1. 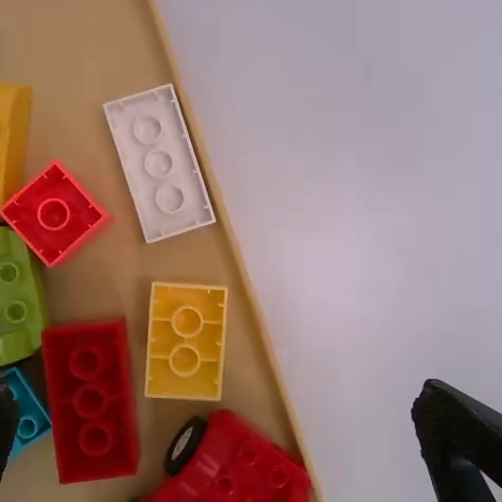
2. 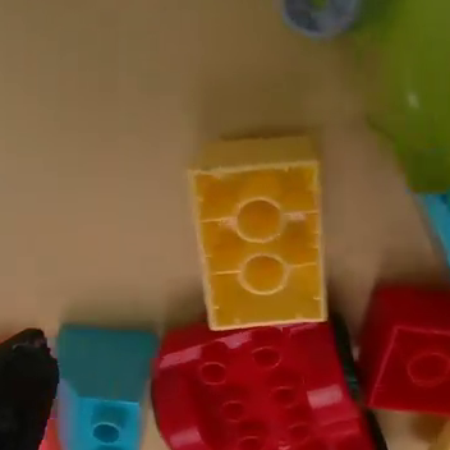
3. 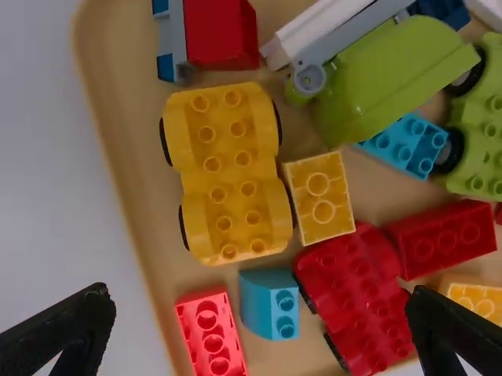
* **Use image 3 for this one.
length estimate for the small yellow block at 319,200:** 4.7 centimetres
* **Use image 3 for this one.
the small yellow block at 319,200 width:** 3.1 centimetres
